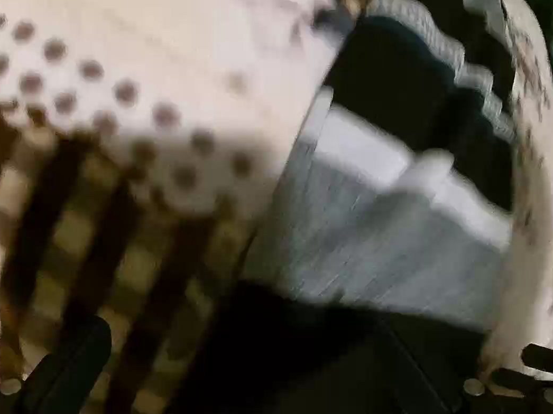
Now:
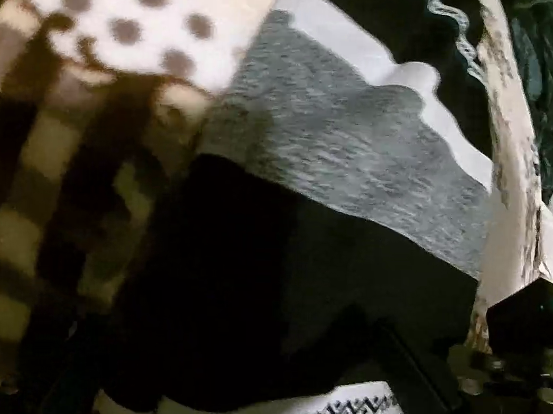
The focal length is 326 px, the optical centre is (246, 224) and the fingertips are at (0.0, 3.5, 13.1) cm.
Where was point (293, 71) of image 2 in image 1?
[315, 198]
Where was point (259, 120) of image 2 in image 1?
[284, 248]
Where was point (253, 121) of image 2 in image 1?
[279, 250]
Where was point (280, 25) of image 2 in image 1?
[306, 155]
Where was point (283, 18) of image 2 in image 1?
[309, 148]
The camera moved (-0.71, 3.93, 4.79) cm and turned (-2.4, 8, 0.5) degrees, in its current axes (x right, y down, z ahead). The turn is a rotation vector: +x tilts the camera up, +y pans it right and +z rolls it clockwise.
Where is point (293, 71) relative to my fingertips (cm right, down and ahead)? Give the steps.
In image 1: (315, 198)
Lens distortion: too large to triangulate
Depth by eye: about 12.1 cm
Right of the camera: about 1.9 cm
Down from the camera: about -6.2 cm
From the fingertips = (right, down, depth) - fingertips = (1.9, -6.2, 12.1) - (0.0, 3.5, 13.1) = (1.9, -9.7, -1.0) cm
If I closed now, would that point be between the fingertips? no
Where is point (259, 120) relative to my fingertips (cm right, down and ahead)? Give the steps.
In image 1: (284, 248)
Lens distortion: small
Without the rotation = (284, 248) rotated by (2.4, -8, -0.5) degrees = (238, 234)
Parallax in y = 234 - 120 = 114 px
Pixels from centre = 234 - 224 = 10 px
Depth = (focal length * move down - pixels from centre * move ahead) / parallax = (326 * 3.93 - 10 * 4.79) / 114 = (1281.18 - 47.9) / 114 = 1233.28 / 114 = 10.8 cm
Right of the camera: about 0.5 cm
Down from the camera: about -3.6 cm
From the fingertips = (right, down, depth) - fingertips = (0.5, -3.6, 10.8) - (0.0, 3.5, 13.1) = (0.5, -7.1, -2.3) cm
If I closed now, would that point be between the fingertips? no
